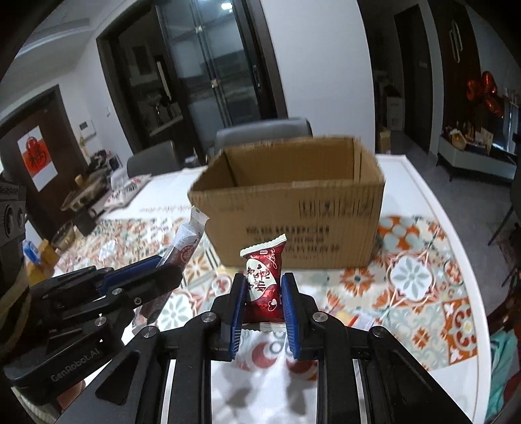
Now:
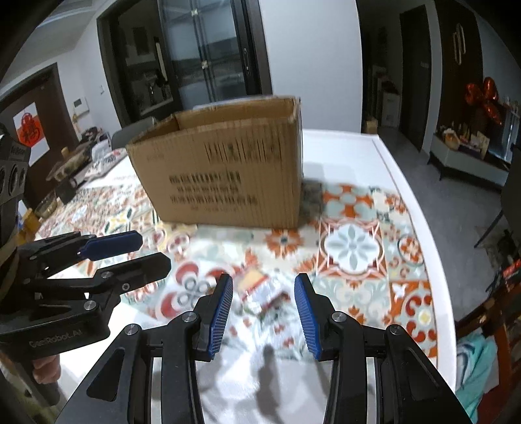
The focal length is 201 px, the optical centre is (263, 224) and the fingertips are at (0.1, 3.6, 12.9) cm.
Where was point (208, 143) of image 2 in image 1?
[303, 201]
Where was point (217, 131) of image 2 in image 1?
[315, 190]
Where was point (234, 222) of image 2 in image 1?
[310, 266]
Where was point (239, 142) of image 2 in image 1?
[337, 201]
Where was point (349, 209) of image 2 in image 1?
[402, 241]
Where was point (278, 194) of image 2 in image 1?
[360, 242]
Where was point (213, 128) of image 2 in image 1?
[310, 185]
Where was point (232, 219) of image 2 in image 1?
[310, 264]
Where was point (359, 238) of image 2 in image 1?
[416, 268]
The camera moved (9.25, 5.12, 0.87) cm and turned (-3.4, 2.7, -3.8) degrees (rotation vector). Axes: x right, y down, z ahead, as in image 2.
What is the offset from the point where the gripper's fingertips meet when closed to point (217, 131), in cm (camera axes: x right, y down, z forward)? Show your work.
In image 1: (315, 190)
Lens distortion: too large to triangulate
Depth by eye: about 18.4 cm
Right of the camera: about -4.7 cm
Down from the camera: about -9.4 cm
From the fingertips = (right, down, depth) - fingertips = (-4.7, -9.4, 18.4) - (0.1, 3.6, 12.9) = (-4.8, -13.0, 5.5) cm
Between the fingers? no
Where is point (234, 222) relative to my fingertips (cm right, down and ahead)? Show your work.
In image 1: (310, 266)
Lens distortion: small
Without the rotation = (310, 266) rotated by (3.4, -2.7, 3.8) degrees = (297, 256)
Shift in x = 297 - 234 = 63 px
Pixels from centre = 297 - 263 = 34 px
Depth = (focal length * move right - pixels from centre * move ahead) / shift = (201 * 9.25 - 34 * 0.87) / 63 = (1859.25 - 29.58) / 63 = 1829.67 / 63 = 29.0 cm
Right of the camera = (x - centre x) * depth / focal length = (234 - 263) * 29.0 / 201 = -4.2 cm
Down from the camera = (y - centre y) * depth / focal length = (222 - 224) * 29.0 / 201 = -0.3 cm
From the fingertips = (right, down, depth) - fingertips = (-4.2, -0.3, 29.0) - (0.1, 3.6, 12.9) = (-4.3, -3.9, 16.1) cm
Between the fingers? no
